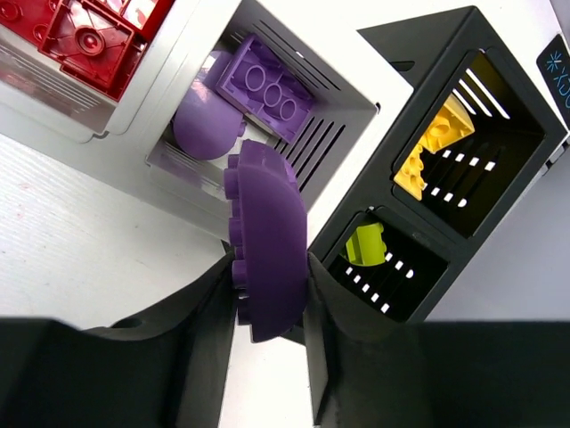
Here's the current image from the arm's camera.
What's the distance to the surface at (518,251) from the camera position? Estimated at 16.8 inches.
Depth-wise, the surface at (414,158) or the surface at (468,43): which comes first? The surface at (468,43) is closest.
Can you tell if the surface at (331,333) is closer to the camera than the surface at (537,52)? yes
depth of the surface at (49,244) The camera is 10.1 inches from the surface at (49,244).
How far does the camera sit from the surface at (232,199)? It's about 4.4 inches away.
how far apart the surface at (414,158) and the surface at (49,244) About 10.7 inches.
